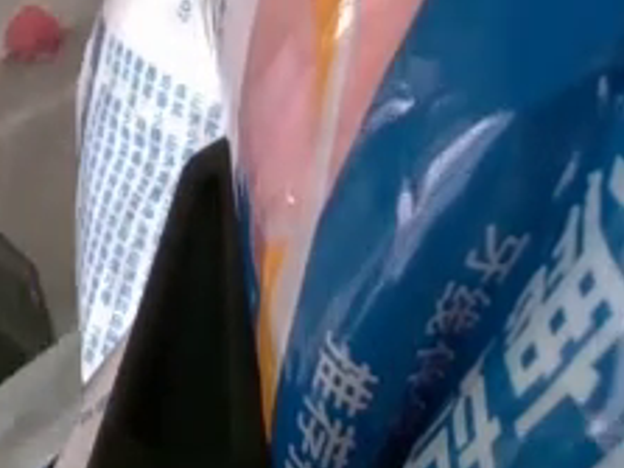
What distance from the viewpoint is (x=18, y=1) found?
0.368 m

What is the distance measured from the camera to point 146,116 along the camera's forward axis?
0.120m

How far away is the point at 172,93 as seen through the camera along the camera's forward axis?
0.380 feet

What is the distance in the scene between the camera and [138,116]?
12.1 centimetres

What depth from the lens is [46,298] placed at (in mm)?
342
